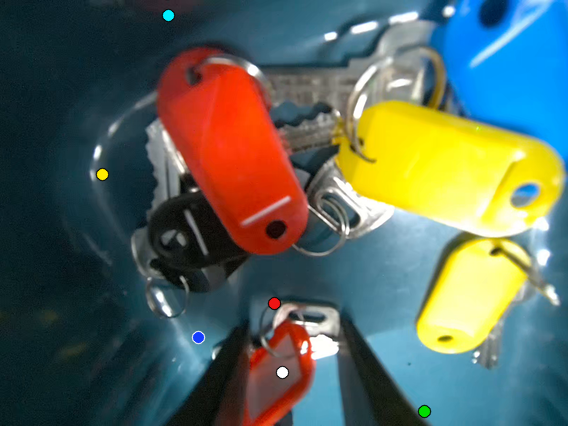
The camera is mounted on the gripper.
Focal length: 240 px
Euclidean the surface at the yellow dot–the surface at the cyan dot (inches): 2
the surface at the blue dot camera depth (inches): 4
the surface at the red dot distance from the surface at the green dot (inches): 4
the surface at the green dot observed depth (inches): 4
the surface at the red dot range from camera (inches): 3
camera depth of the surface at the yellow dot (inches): 3
